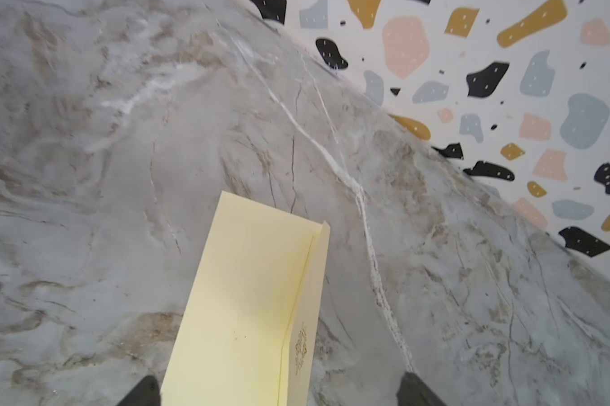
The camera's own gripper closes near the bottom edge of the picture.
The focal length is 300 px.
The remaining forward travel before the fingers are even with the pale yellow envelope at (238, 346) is 10.8 centimeters.
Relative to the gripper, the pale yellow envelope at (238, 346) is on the left.
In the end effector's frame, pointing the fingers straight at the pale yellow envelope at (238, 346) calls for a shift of 3.0 centimeters left and 10.4 centimeters down.
